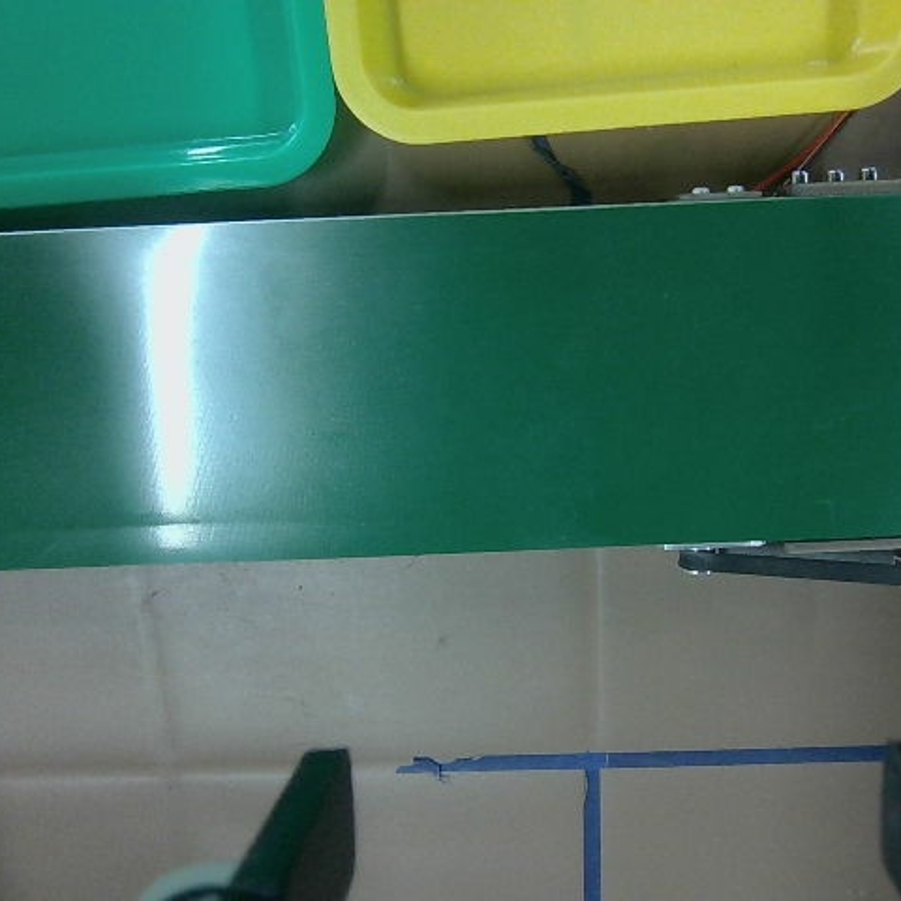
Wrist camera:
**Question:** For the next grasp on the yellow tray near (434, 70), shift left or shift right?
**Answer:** Left

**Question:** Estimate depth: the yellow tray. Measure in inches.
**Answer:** 15.9 inches

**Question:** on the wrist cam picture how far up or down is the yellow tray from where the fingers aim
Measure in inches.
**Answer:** 8.3 inches up

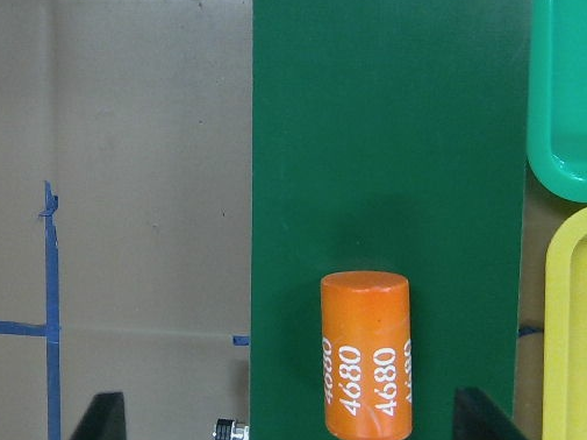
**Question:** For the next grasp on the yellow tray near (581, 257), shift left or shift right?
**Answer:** Right

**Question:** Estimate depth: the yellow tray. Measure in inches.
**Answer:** 13.9 inches

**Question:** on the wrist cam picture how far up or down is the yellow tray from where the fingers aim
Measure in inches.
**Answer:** 0.3 inches up

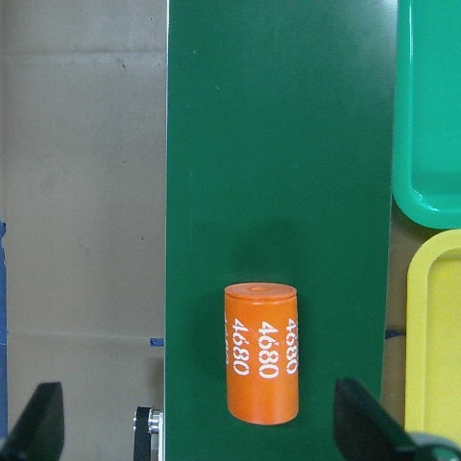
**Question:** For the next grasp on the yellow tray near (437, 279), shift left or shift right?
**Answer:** Right

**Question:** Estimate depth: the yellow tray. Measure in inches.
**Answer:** 13.9 inches

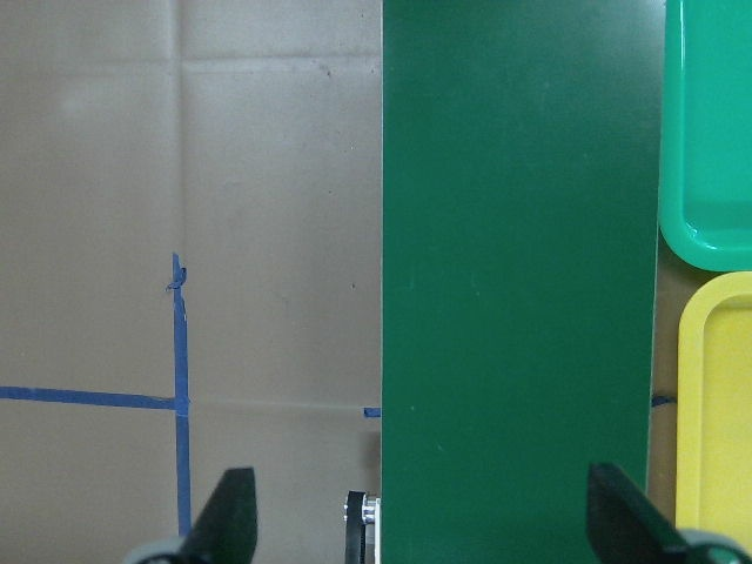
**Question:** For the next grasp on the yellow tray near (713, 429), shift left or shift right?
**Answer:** Right

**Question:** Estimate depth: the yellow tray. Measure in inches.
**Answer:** 14.1 inches

